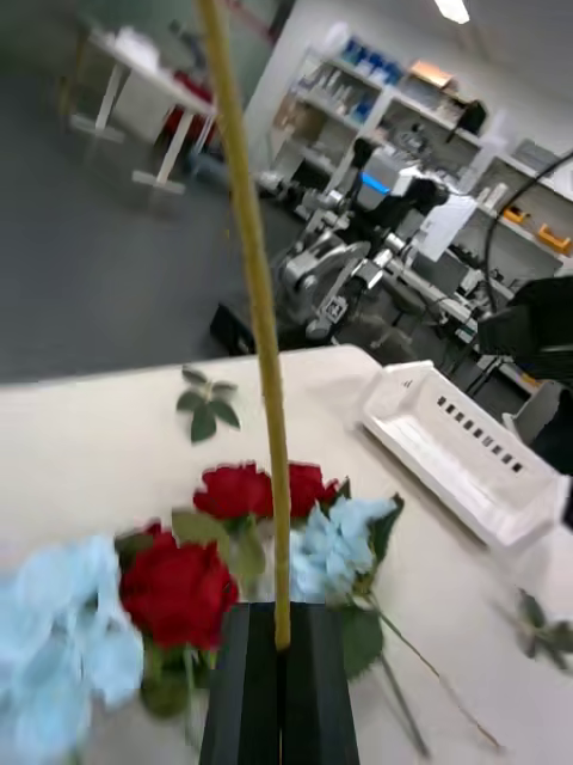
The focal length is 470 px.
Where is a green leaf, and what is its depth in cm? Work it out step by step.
Location: (363, 638)
Edges: (357, 607), (366, 669)
Apparent size = √((366 - 357)² + (669 - 607)²) = 63 px
Real size ≈ 5.4 cm
Depth = focal length · real size / apparent size = 470 · 5.4 / 63 = 40.3 cm
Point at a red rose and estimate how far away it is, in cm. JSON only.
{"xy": [170, 593], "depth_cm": 30.4}
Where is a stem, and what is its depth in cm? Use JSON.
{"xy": [420, 745], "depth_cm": 42.8}
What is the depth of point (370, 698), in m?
0.438
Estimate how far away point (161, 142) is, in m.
5.358
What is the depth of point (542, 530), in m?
0.716
